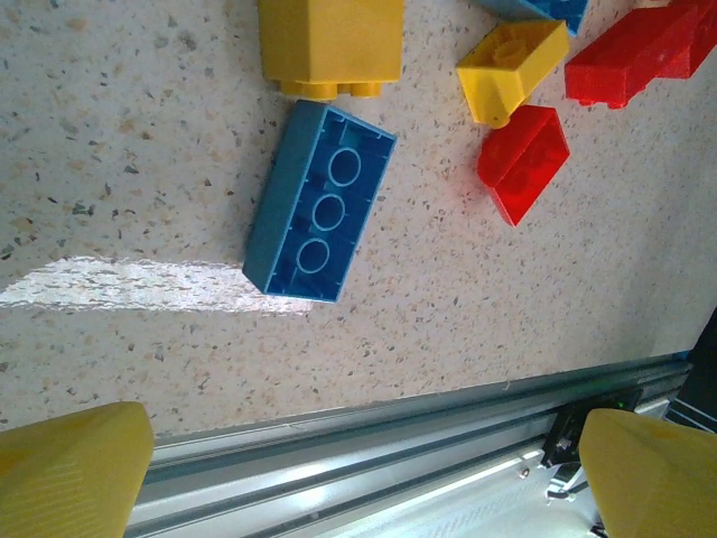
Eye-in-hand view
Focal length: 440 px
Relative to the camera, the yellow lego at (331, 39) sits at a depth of 11.6 centimetres.
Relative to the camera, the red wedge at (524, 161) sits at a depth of 20.2 centimetres.
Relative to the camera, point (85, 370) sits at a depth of 14.3 centimetres.
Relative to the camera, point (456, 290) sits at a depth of 24.5 centimetres.
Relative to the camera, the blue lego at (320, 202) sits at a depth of 15.2 centimetres.
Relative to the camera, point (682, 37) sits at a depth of 22.2 centimetres.
